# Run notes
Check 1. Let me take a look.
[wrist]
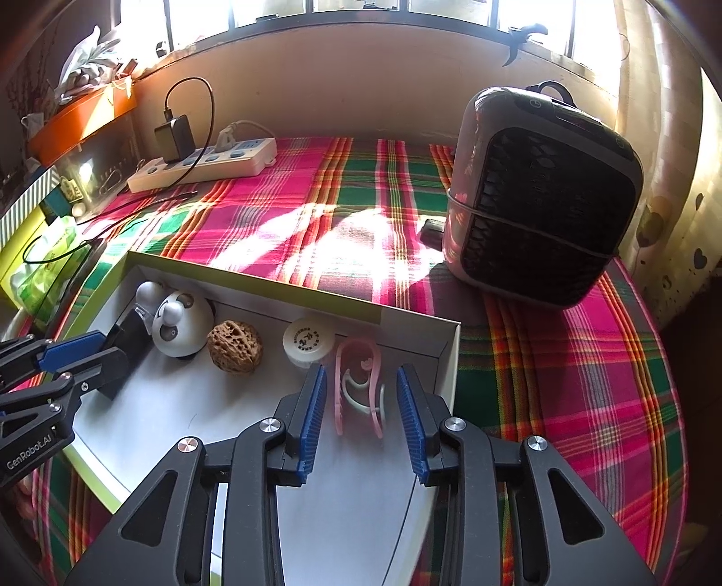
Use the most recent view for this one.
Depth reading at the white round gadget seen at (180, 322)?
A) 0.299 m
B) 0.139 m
B

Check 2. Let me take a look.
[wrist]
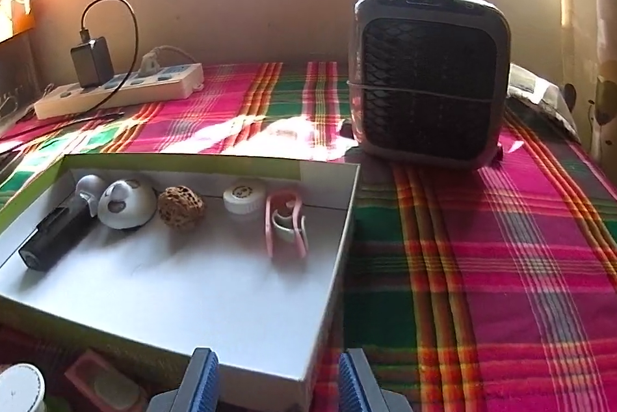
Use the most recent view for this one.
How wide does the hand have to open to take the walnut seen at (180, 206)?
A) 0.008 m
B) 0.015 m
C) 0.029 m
C

